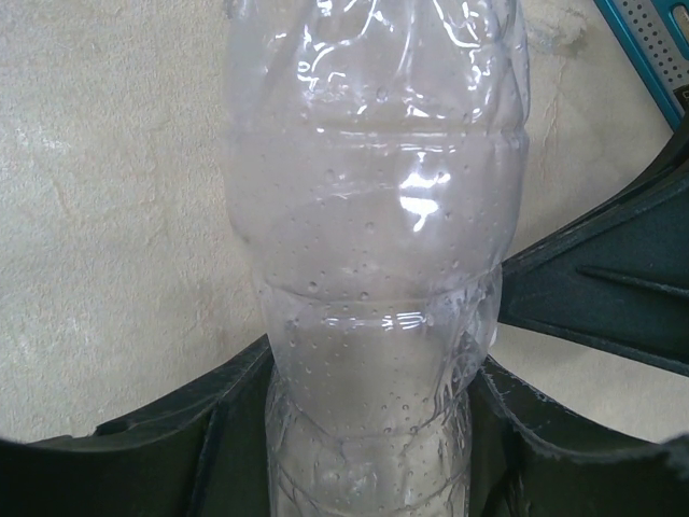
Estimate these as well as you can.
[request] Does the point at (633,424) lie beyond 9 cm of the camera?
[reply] Yes.
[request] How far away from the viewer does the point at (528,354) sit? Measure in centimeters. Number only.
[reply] 20.0
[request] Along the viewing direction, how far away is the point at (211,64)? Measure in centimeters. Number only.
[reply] 16.8
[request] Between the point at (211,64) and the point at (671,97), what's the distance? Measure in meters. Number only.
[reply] 0.228
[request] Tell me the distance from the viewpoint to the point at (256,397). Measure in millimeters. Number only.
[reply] 112
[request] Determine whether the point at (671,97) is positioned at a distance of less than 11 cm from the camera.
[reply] No.
